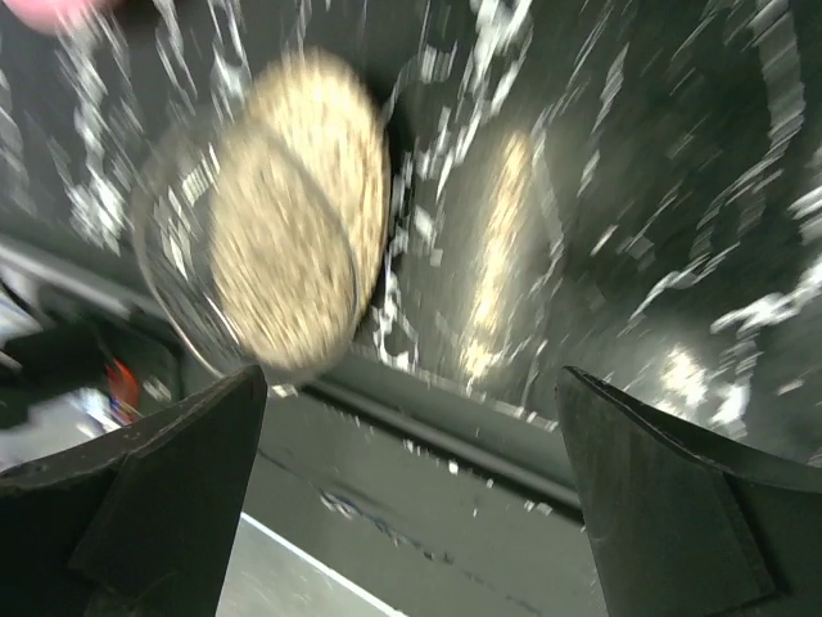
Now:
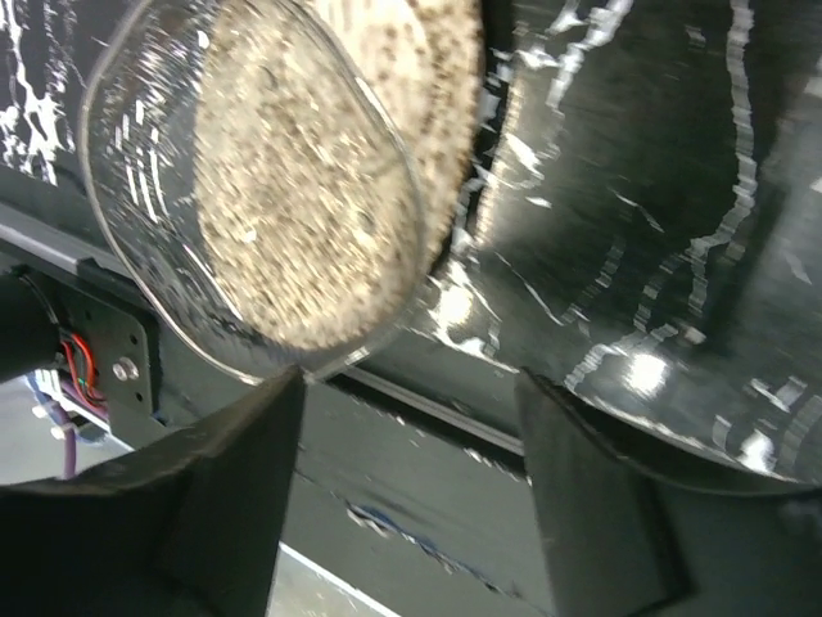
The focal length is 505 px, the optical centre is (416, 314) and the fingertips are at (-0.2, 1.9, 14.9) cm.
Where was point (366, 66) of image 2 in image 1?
[322, 172]
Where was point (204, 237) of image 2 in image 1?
[218, 286]
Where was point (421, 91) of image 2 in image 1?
[356, 187]
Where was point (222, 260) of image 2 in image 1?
[230, 302]
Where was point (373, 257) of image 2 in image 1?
[330, 296]
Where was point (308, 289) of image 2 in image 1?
[289, 321]
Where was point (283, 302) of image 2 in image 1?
[271, 331]
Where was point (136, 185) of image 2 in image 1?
[173, 253]
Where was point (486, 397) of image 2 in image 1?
[419, 402]
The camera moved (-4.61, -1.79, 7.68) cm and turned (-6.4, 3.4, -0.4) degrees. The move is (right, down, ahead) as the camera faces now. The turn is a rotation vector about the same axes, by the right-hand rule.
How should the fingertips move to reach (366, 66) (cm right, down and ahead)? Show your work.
Same point in image 1: (322, 172)
Lens distortion: small
Without the rotation = (322, 172) rotated by (6.4, -3.4, 0.4) degrees = (287, 106)
Parallax in x = 287 - 366 = -79 px
Pixels from centre = 287 - 416 = -129 px
Depth = (focal length * move right - pixels from centre * move ahead) / parallax = (505 * (-4.61) - (-129) * 7.68) / (-79) = (-2328.05 - (-990.72)) / (-79) = -1337.33 / (-79) = 16.9 cm
Right of the camera = (x - centre x) * depth / focal length = (366 - 416) * 16.9 / 505 = -1.7 cm
Down from the camera = (y - centre y) * depth / focal length = (66 - 314) * 16.9 / 505 = -8.3 cm
From the fingertips = (right, down, depth) - fingertips = (-1.7, -8.3, 16.9) - (-0.2, 1.9, 14.9) = (-1.5, -10.2, 2.0) cm
Would the fingertips close on that exact spot? no
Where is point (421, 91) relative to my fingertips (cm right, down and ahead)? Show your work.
Same point in image 1: (356, 187)
Lens distortion: small
Without the rotation = (356, 187) rotated by (6.4, -3.4, 0.4) degrees = (324, 123)
Parallax in x = 324 - 421 = -97 px
Pixels from centre = 324 - 416 = -92 px
Depth = (focal length * move right - pixels from centre * move ahead) / parallax = (505 * (-4.61) - (-92) * 7.68) / (-97) = (-2328.05 - (-706.56)) / (-97) = -1621.49 / (-97) = 16.7 cm
Right of the camera = (x - centre x) * depth / focal length = (421 - 416) * 16.7 / 505 = 0.2 cm
Down from the camera = (y - centre y) * depth / focal length = (91 - 314) * 16.7 / 505 = -7.4 cm
From the fingertips = (right, down, depth) - fingertips = (0.2, -7.4, 16.7) - (-0.2, 1.9, 14.9) = (0.4, -9.3, 1.8) cm
Would the fingertips close on that exact spot? no
